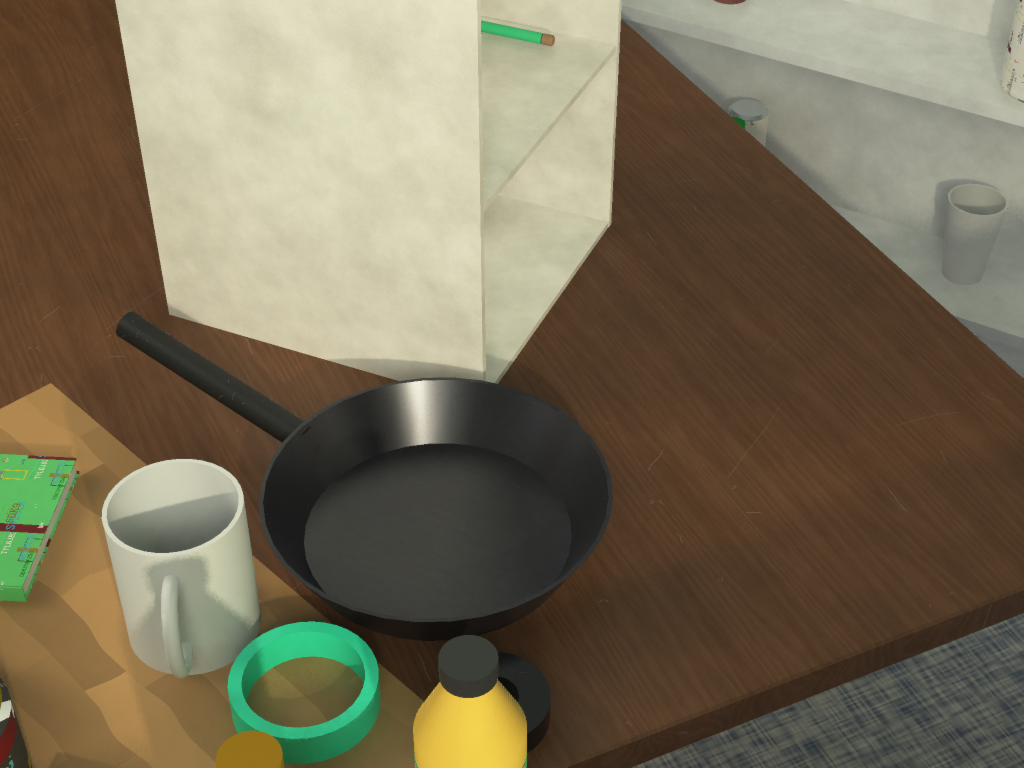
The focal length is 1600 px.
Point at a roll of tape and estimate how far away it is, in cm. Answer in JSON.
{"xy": [299, 646], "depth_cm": 102.6}
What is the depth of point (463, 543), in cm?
110.7
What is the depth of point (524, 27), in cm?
132.2
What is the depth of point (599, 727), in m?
0.990
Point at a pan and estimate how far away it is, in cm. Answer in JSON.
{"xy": [418, 495], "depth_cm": 114.3}
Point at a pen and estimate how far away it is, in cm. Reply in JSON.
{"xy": [517, 33], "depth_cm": 129.9}
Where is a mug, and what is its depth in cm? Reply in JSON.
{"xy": [185, 582], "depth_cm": 96.9}
